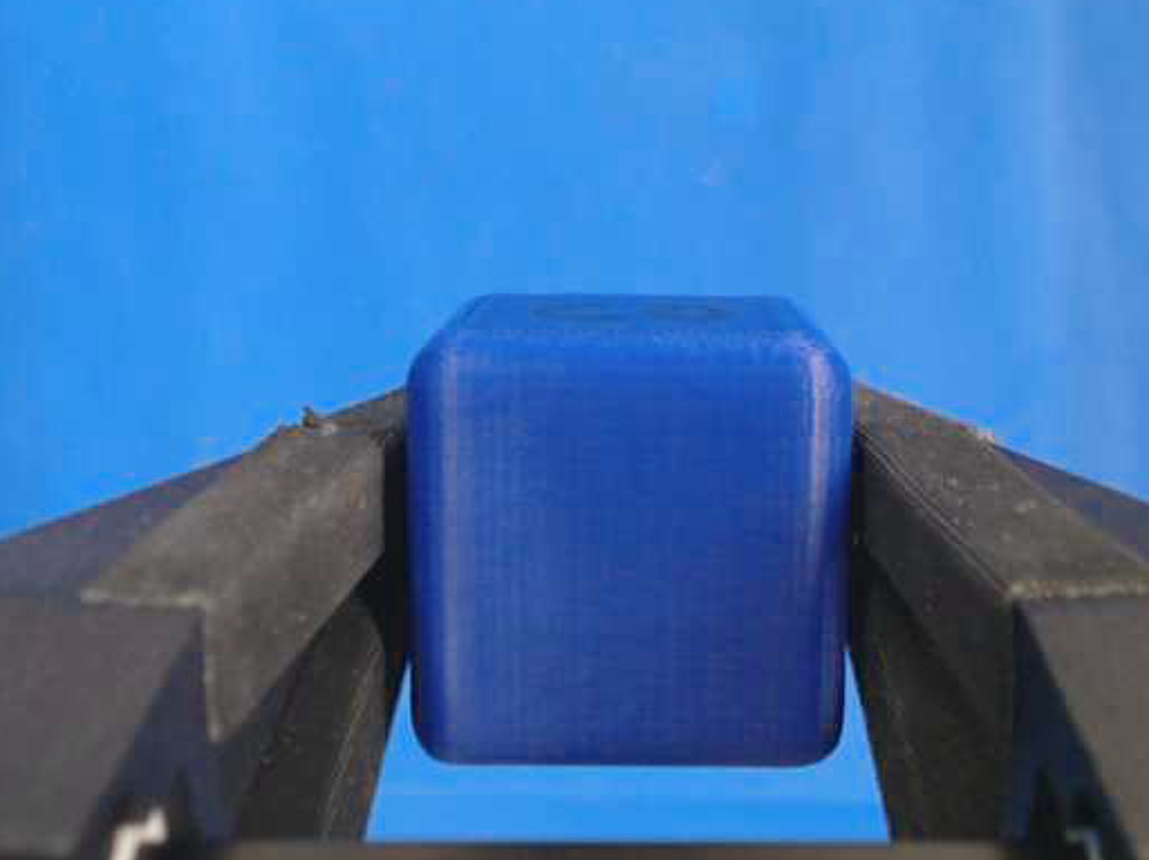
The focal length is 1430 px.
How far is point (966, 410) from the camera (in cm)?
37.4
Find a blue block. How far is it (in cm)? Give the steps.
Location: (626, 529)
Opposite edges: (406, 531), (847, 531)
Size in the image = 847 - 406 = 441 px
Real size ~ 4.1 cm
Distance = focal length * real size / size in the image = 1430 * 4.1 / 441 = 13.3 cm
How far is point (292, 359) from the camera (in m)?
0.372
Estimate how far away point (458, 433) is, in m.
0.132
